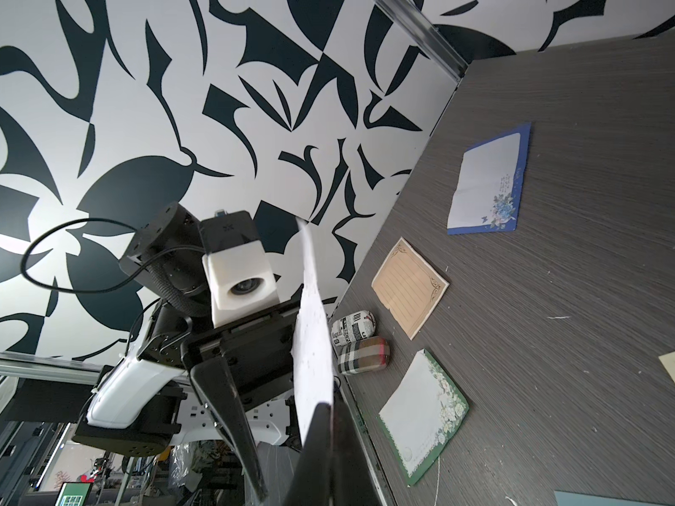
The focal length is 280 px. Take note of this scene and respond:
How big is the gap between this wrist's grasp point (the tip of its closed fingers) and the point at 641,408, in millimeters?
353

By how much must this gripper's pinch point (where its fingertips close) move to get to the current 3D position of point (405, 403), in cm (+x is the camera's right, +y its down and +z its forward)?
(12.1, 20.1, 41.0)

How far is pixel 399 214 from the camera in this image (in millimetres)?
673

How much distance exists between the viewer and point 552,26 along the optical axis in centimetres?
44.4

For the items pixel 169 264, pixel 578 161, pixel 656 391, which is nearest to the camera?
pixel 169 264

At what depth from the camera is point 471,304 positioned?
455 millimetres

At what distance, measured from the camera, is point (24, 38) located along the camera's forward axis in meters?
0.446

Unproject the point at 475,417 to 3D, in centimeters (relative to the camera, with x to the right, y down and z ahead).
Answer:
(19.6, 21.8, 39.9)

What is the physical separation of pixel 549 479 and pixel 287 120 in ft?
2.231

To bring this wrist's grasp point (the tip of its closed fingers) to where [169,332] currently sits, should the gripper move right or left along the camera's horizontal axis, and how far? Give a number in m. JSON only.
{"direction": "left", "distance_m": 0.177}

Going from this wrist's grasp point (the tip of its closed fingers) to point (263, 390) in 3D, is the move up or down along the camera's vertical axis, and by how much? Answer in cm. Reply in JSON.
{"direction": "down", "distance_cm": 5.0}

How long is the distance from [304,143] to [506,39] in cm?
42.6

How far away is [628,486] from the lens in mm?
264

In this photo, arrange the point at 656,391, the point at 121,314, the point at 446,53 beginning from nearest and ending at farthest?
the point at 656,391 → the point at 446,53 → the point at 121,314

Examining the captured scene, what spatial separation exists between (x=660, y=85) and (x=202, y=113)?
2.261 feet

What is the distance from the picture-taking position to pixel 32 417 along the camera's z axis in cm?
68.2

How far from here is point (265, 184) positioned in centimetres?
65.6

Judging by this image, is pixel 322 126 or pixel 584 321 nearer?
pixel 584 321

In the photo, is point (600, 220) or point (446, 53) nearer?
point (600, 220)

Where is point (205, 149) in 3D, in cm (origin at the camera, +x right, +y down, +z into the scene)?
(-27.5, -20.0, 59.0)

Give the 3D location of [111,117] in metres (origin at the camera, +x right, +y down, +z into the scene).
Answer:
(-0.413, -0.232, 0.520)

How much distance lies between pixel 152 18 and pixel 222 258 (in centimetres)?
55.8

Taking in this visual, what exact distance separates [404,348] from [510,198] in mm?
307

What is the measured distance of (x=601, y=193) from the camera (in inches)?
13.78

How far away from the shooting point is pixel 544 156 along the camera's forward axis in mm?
424

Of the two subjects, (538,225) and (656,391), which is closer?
(656,391)

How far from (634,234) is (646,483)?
228mm
